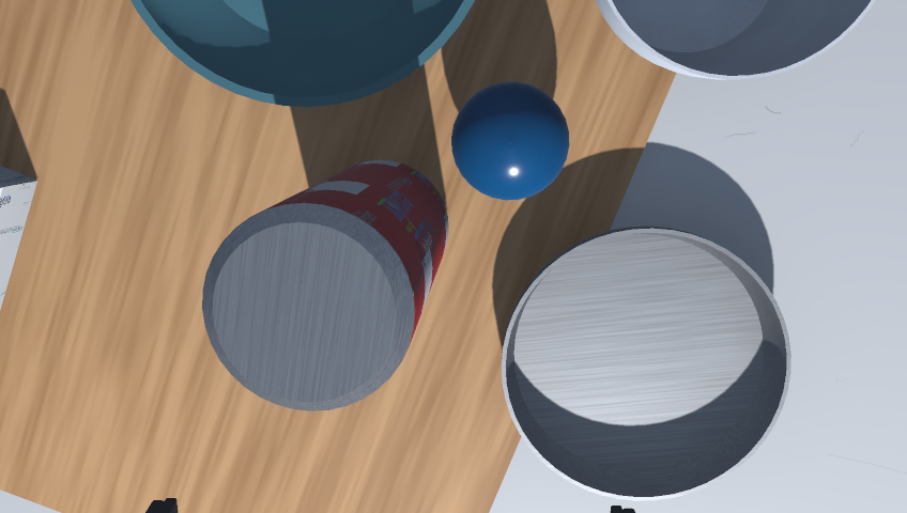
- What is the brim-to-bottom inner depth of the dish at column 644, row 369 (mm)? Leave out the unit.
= 17
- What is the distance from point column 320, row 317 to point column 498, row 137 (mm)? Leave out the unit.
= 108
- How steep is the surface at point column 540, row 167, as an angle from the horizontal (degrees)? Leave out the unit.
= 39
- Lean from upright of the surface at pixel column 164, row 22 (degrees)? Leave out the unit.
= 44
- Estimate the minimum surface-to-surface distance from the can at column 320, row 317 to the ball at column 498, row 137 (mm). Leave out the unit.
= 13
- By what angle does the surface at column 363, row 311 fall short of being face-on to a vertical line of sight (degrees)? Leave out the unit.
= 0
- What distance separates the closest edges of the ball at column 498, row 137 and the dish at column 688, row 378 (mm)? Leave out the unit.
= 25
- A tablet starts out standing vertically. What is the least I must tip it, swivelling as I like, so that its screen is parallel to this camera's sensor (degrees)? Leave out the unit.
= 78
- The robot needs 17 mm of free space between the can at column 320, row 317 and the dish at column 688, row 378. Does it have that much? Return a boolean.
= True
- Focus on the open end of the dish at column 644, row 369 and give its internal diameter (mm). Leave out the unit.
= 107
